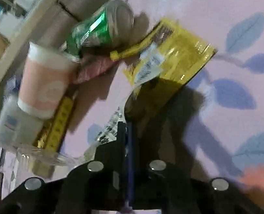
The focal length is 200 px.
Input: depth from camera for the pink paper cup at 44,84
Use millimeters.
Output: 210 mm
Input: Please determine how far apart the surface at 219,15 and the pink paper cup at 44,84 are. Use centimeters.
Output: 19.8 cm
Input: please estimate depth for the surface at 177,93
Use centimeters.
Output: 15.8 cm
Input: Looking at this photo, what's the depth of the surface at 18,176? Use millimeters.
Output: 360 mm
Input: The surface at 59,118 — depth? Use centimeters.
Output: 26.4 cm
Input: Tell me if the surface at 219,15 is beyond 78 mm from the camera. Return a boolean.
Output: true
